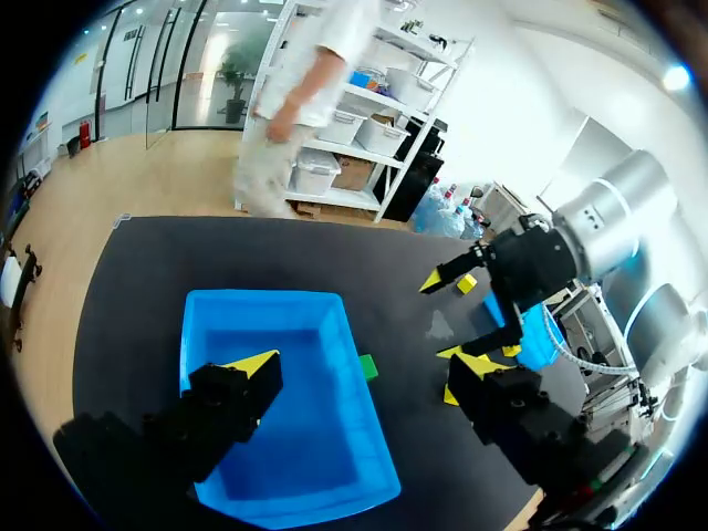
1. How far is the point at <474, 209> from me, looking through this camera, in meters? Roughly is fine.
2.08 meters
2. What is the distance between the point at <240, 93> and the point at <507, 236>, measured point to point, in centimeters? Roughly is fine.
301 centimeters
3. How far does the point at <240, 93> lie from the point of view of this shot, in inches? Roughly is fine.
71 inches
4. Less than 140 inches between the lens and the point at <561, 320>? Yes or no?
Yes
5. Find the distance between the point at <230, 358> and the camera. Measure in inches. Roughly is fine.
9 inches
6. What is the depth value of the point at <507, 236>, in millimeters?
203 millimeters
